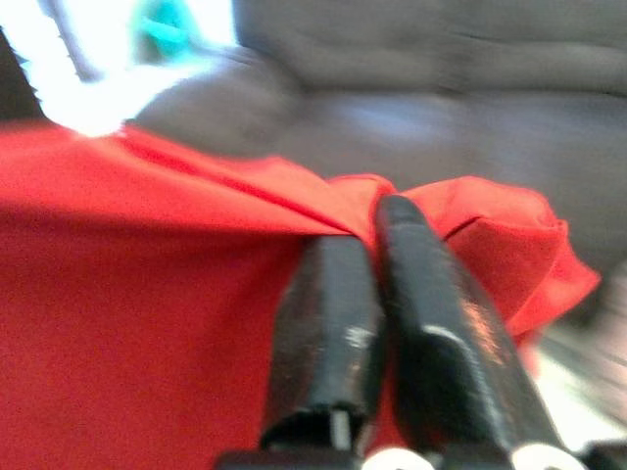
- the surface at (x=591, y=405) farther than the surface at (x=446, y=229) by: 77.1 cm
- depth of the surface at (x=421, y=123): 90.3 cm
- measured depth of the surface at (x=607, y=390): 87.4 cm
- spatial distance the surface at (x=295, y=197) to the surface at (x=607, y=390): 109.2 cm
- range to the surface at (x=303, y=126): 92.6 cm
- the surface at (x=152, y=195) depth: 7.7 cm
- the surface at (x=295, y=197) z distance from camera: 7.6 cm
